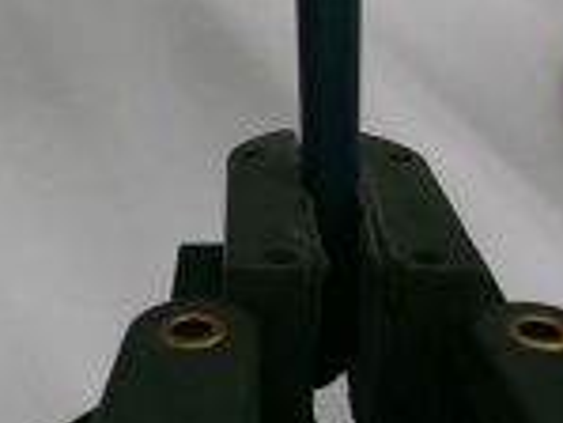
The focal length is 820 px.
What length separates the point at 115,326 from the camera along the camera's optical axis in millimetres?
163

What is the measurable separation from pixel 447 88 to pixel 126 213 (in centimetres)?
10.4

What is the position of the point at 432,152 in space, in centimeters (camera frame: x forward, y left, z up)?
(21.6, -3.9, 1.6)

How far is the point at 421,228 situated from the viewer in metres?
0.080

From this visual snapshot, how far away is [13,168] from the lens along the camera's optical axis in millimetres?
188

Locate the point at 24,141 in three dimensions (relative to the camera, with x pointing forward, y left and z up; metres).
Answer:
(0.195, 0.062, 0.017)

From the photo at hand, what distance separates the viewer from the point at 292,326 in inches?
3.01

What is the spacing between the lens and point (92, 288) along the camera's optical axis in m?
0.169

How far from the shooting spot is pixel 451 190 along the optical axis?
207 mm

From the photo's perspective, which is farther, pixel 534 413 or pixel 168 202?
pixel 168 202

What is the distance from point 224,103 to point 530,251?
0.085 meters

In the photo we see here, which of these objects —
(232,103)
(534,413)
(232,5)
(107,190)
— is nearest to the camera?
(534,413)

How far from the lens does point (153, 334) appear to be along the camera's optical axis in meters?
0.067

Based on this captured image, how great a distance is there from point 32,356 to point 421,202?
99 mm

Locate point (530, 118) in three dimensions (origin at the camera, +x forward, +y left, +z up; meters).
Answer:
(0.233, -0.070, 0.026)

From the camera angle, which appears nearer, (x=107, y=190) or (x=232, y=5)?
(x=107, y=190)

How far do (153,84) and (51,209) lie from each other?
0.169 ft

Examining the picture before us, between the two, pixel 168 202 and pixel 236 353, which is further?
pixel 168 202

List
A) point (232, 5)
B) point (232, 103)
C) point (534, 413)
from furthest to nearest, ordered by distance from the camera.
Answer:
point (232, 5), point (232, 103), point (534, 413)

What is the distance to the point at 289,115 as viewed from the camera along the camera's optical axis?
0.716 feet

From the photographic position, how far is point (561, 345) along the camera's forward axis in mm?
69

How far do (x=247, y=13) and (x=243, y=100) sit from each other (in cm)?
4.2

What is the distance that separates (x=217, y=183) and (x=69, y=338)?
54 millimetres
